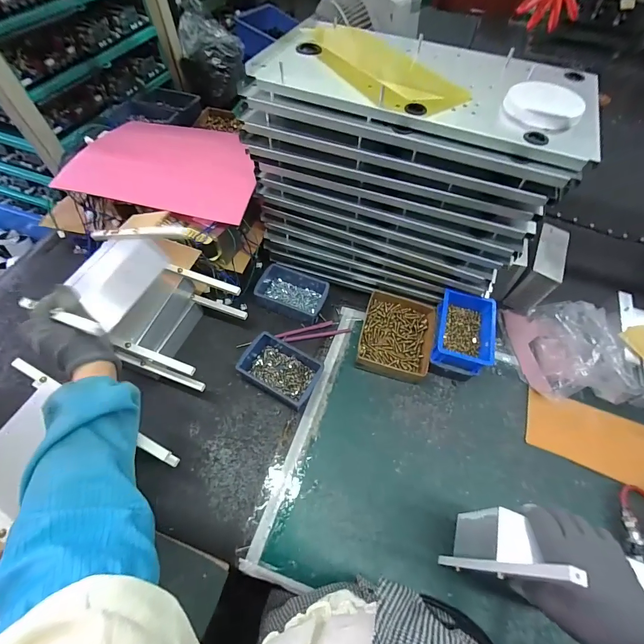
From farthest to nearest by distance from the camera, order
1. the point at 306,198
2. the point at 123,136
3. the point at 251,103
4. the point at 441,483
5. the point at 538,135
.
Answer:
the point at 123,136 > the point at 306,198 > the point at 441,483 > the point at 251,103 > the point at 538,135

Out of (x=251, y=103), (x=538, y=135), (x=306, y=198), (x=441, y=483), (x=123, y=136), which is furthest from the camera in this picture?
(x=123, y=136)

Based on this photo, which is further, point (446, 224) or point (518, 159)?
point (446, 224)

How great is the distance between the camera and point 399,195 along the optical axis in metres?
0.535

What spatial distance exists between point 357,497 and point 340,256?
0.460 m

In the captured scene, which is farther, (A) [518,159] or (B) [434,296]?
(B) [434,296]

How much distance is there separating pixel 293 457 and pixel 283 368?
0.163 m

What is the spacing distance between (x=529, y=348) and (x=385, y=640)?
24.28 inches

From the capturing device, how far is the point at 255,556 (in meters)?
0.489

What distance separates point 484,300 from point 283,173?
44.8 centimetres

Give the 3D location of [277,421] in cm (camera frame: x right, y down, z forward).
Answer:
(-8.2, 18.2, 59.4)

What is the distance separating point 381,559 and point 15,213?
5.513ft

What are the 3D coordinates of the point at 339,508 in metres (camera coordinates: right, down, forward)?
(0.029, 0.304, 0.525)

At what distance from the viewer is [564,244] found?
694 mm

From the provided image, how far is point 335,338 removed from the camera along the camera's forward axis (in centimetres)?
69.0

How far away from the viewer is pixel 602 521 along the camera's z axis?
20.84 inches

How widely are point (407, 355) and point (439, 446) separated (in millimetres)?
177

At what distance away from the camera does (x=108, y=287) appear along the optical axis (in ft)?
1.625

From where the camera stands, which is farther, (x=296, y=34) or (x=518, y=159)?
(x=296, y=34)

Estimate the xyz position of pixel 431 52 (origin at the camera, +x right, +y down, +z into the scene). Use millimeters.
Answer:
(187, -461, 552)

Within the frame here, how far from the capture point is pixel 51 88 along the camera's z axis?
82.1 centimetres

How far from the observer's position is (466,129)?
41.5 cm

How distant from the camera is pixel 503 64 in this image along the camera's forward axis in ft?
1.712
